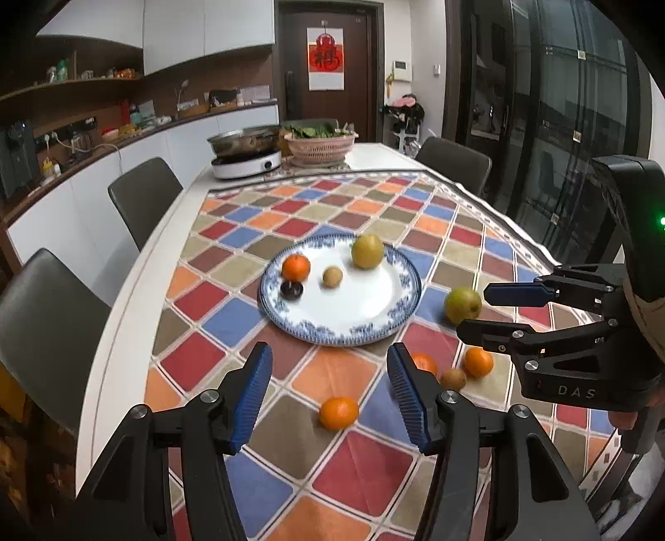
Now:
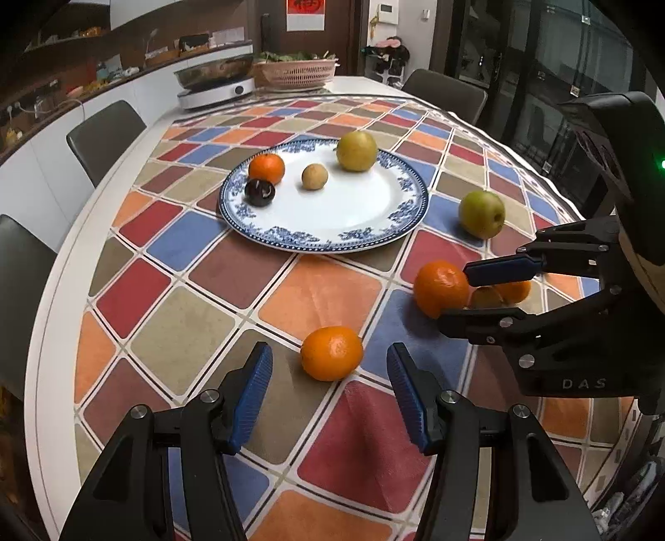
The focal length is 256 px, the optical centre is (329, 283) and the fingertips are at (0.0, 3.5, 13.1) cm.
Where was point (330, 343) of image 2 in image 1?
[338, 407]
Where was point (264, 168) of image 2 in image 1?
[294, 270]
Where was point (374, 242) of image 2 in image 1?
[374, 337]
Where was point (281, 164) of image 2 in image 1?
[307, 264]
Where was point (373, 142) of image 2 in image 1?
[380, 243]
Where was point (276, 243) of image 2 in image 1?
[304, 336]
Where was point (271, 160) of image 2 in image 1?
[300, 262]
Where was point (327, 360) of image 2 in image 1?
[335, 417]
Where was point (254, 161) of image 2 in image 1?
[287, 262]
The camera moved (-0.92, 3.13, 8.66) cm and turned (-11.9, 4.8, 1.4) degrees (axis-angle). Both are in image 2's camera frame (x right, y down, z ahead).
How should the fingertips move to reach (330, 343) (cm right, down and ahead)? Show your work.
Same point in image 1: (338, 407)
Lens distortion: too large to triangulate
Estimated depth ≈ 13.1 cm
Right of the camera = (x - centre x) × depth / focal length = (330 - 329) × 13.1 / 256 = 0.1 cm
Down from the camera = (y - centre y) × depth / focal length = (343 - 283) × 13.1 / 256 = 3.1 cm
Offset = (right, down, depth) - fingertips = (0.1, 3.1, 13.1) - (0.0, 3.5, 13.1) = (0.1, -0.4, 0.0) cm
Between the fingers? yes
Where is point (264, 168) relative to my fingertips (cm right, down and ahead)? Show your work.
Same point in image 1: (294, 270)
Lens distortion: too large to triangulate
Estimated depth ≈ 24.0 cm
Right of the camera ≈ -6.8 cm
Down from the camera ≈ -11.8 cm
Offset = (right, down, depth) - fingertips = (-6.8, -11.8, 24.0) - (0.0, 3.5, 13.1) = (-6.8, -15.3, 10.9) cm
Between the fingers? no
